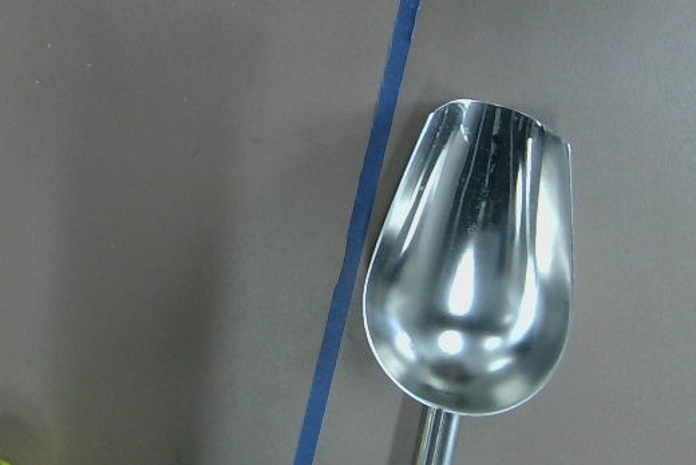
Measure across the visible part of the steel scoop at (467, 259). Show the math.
Real size ≈ 15.3 cm
Edge pixels: (467, 101), (467, 414)
Size in pixels = 414 - 101 = 313 px
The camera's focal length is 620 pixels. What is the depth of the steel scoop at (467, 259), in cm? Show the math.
Depth = focal length · real size / size in pixels = 620 · 15.3 / 313 = 30.3 cm
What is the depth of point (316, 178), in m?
0.328
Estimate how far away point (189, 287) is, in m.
0.336
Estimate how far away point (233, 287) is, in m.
0.335
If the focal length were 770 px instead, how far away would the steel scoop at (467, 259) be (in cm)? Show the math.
Depth = focal length · real size / size in pixels = 770 · 15.3 / 313 = 37.6 cm
